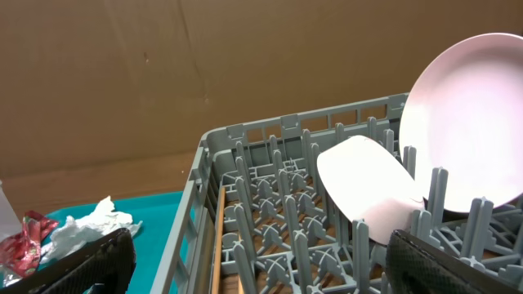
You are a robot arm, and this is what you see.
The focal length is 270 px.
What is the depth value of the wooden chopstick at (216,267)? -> 28.6 cm
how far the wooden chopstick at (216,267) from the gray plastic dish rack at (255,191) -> 15.5 cm
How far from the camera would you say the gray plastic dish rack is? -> 42.4 cm
